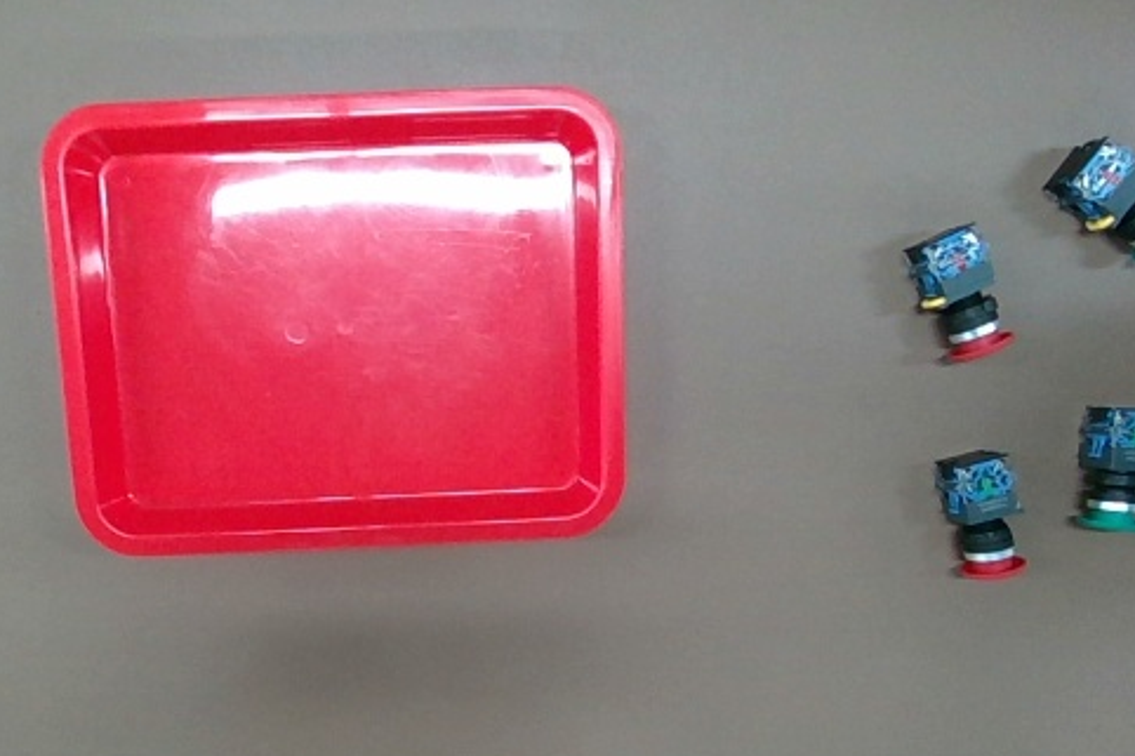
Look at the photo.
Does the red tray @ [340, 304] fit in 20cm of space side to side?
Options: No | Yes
No
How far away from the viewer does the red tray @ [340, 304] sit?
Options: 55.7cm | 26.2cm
55.7cm
